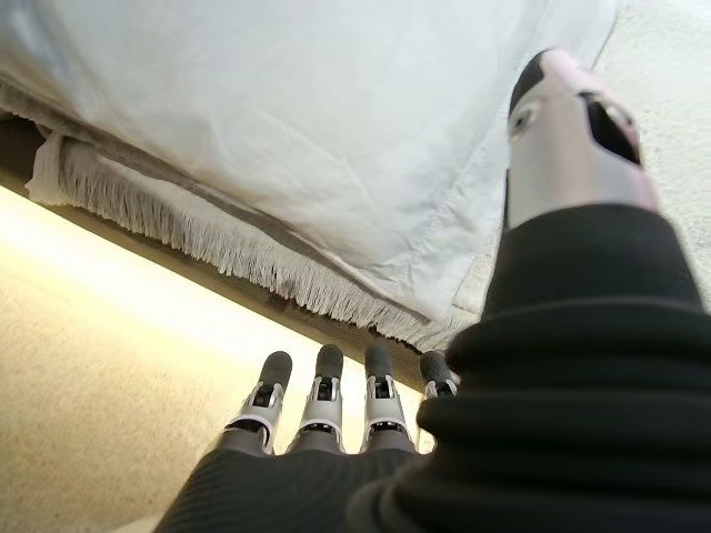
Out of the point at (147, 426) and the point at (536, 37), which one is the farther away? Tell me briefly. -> The point at (147, 426) is further.
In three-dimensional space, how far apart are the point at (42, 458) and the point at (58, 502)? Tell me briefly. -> Around 5.0 centimetres.
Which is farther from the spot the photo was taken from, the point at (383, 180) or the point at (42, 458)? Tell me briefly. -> The point at (42, 458) lies farther out.
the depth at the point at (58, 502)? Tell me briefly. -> Close to 36.1 centimetres.
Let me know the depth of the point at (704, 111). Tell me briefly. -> That's 26.9 centimetres.
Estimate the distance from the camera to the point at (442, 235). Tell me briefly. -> 26.2 centimetres from the camera.
